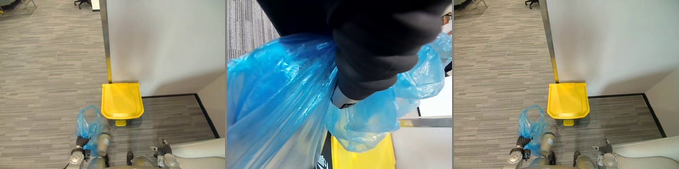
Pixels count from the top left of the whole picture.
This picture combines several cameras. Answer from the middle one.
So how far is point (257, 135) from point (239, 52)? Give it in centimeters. Roughly 59.9 centimeters.
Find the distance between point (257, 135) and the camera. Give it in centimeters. Roughly 9.7 centimeters from the viewpoint.
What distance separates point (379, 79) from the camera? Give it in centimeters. It's 6.2 centimeters away.
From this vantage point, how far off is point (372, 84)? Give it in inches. I'd say 2.6 inches.
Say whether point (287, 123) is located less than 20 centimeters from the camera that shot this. yes
